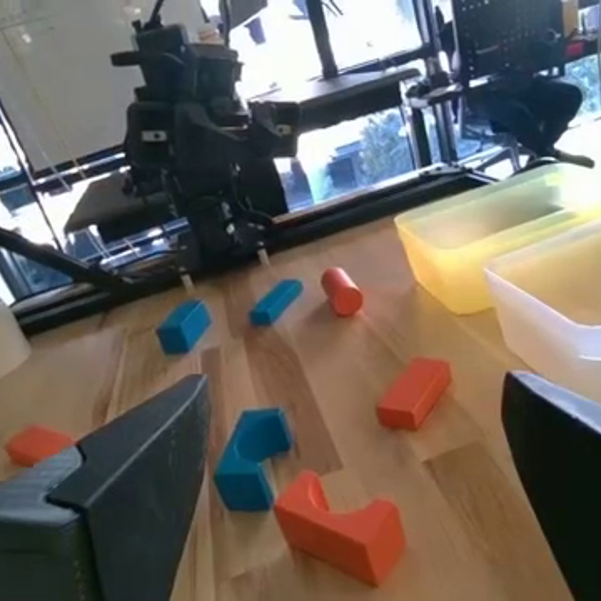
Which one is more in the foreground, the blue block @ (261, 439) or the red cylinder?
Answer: In this photo, of the blue block @ (261, 439) and the red cylinder, the one closer to the camera is the blue block.
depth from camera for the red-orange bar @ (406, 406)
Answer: The scene depth at the red-orange bar @ (406, 406) is 35.6 cm.
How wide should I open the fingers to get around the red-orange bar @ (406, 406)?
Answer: The red-orange bar @ (406, 406) measures 3.2 cm across.
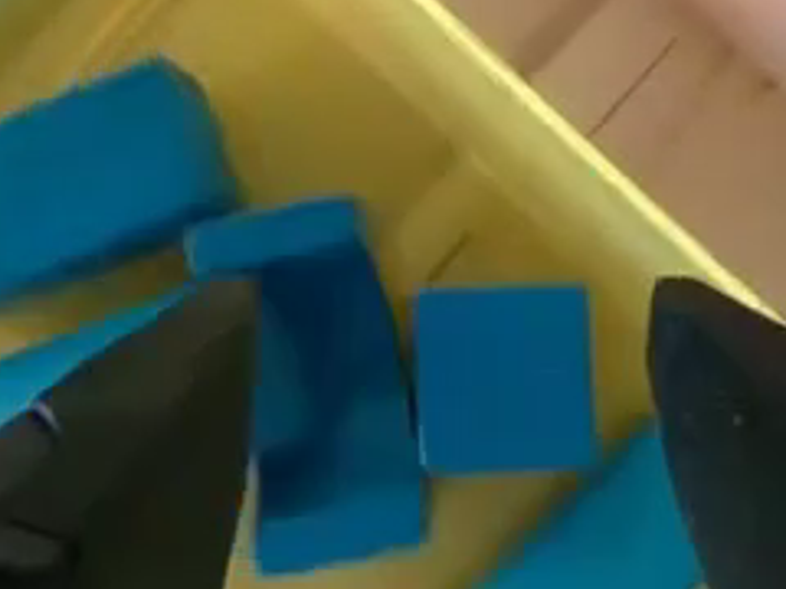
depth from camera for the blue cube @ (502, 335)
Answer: The scene depth at the blue cube @ (502, 335) is 17.7 cm.
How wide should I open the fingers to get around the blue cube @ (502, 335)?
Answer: The blue cube @ (502, 335) measures 2.8 cm across.
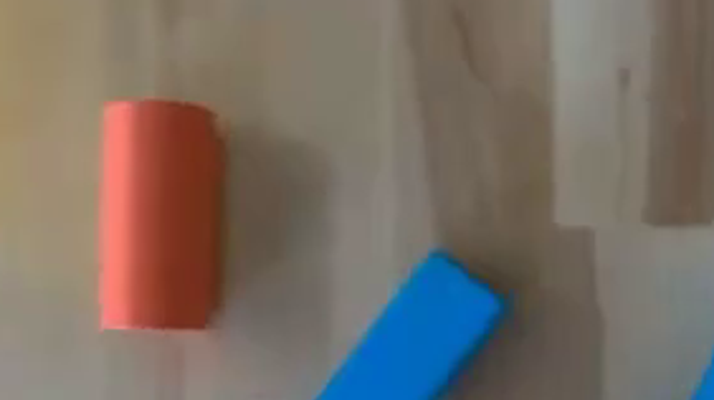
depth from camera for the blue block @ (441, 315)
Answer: The scene depth at the blue block @ (441, 315) is 21.0 cm.
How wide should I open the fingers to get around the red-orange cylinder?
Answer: The red-orange cylinder measures 3.1 cm across.
